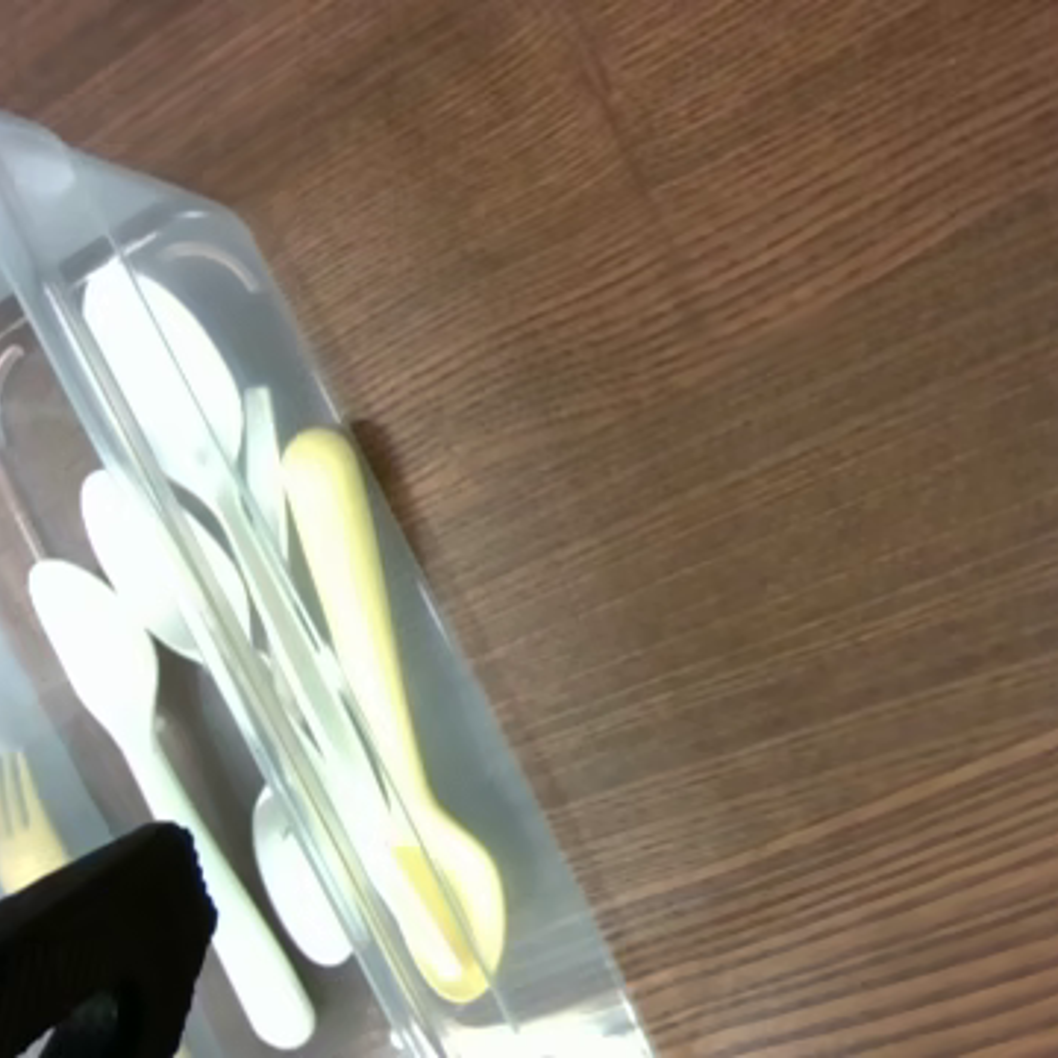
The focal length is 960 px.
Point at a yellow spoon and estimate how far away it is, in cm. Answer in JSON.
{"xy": [324, 480], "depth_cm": 24.7}
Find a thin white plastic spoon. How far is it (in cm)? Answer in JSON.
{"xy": [101, 645], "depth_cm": 26.6}
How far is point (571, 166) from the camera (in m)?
0.240
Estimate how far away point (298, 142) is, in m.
0.252
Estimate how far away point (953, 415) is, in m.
0.231
